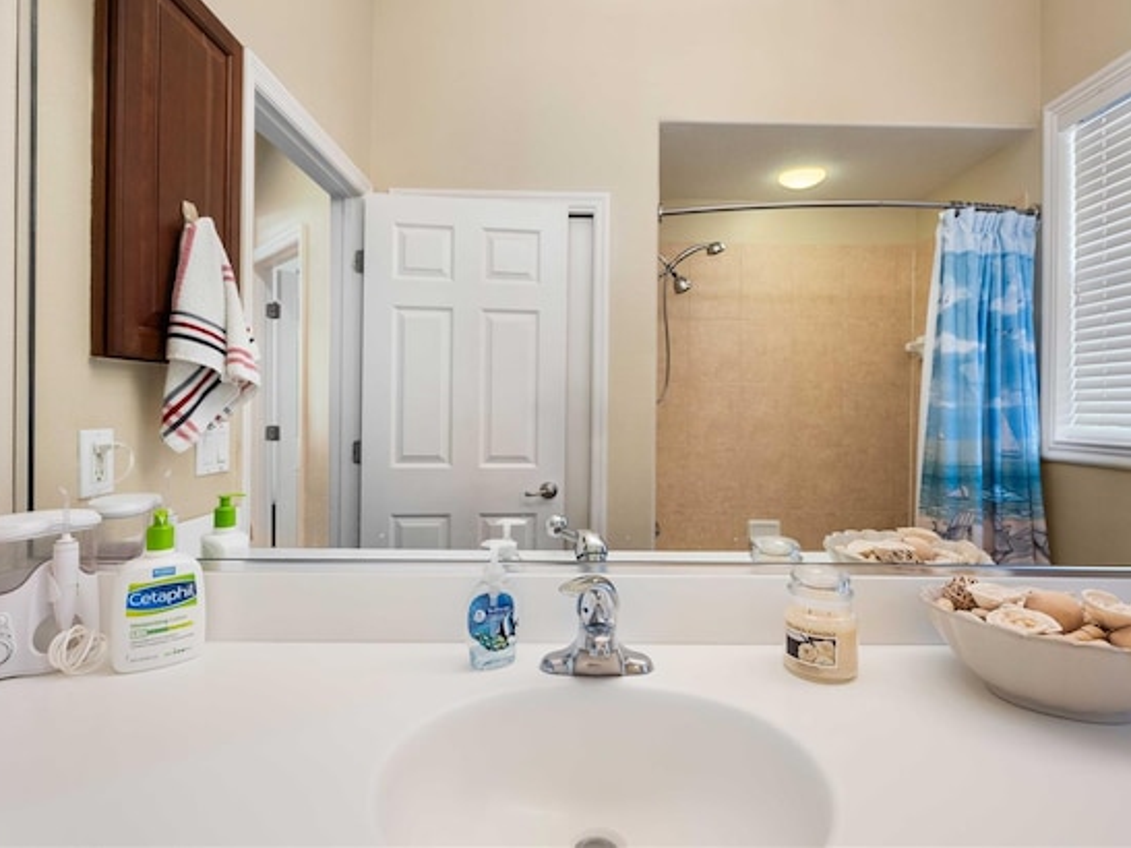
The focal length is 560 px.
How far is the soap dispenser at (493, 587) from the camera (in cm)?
75.5
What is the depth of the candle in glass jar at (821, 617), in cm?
73.3
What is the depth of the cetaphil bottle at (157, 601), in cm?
74.1
